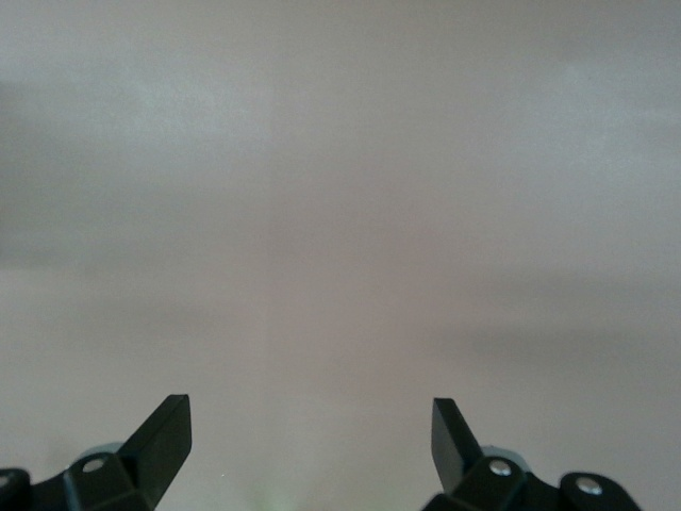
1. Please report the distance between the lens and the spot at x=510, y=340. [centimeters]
Its depth is about 55.7 cm.
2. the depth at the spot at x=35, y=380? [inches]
Around 24.6 in.
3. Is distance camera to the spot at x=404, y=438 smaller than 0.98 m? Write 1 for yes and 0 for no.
1
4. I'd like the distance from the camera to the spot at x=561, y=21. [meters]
About 0.476 m.
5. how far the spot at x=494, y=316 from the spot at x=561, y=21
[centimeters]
Estimated: 36.7 cm.
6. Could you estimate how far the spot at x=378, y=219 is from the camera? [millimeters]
Maybe 538 mm.
